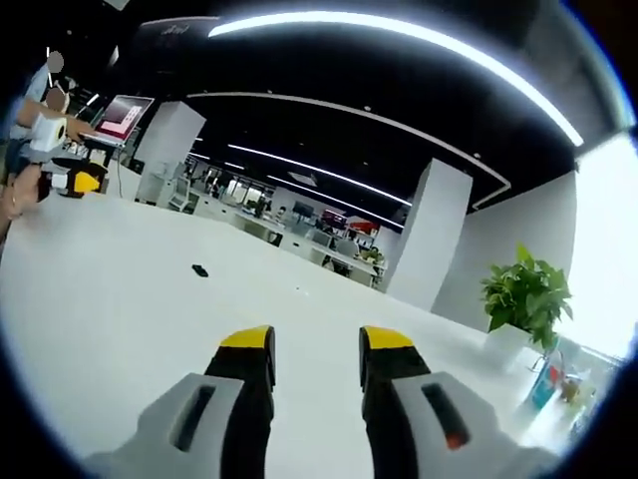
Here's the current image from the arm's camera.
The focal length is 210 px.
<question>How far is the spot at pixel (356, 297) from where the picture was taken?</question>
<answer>69.0 centimetres</answer>
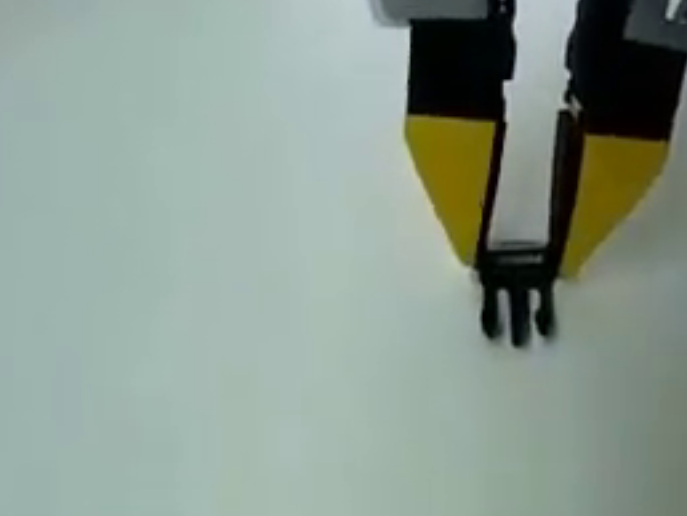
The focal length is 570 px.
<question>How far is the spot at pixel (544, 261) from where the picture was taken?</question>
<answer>14.0 centimetres</answer>
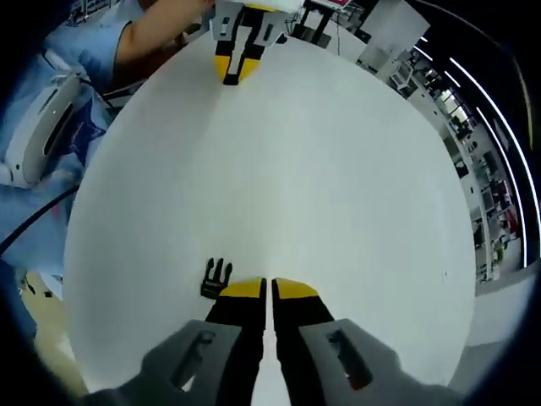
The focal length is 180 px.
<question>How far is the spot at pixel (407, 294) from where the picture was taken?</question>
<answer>16.5 centimetres</answer>
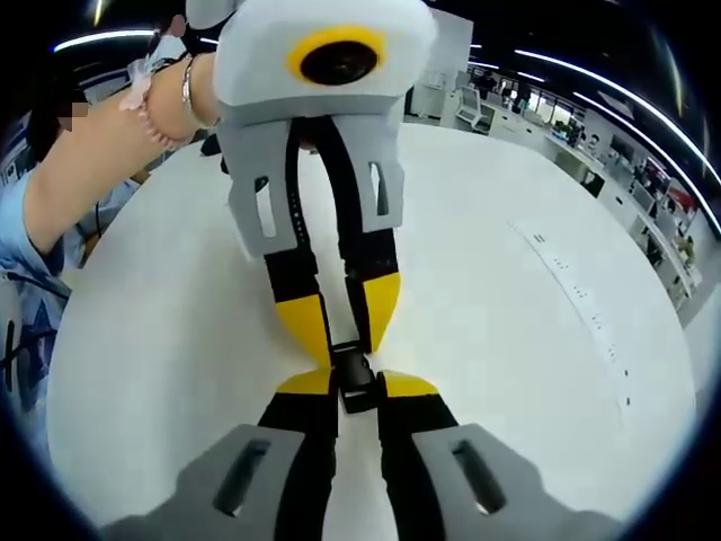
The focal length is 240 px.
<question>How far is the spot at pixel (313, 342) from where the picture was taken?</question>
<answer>10.5 centimetres</answer>
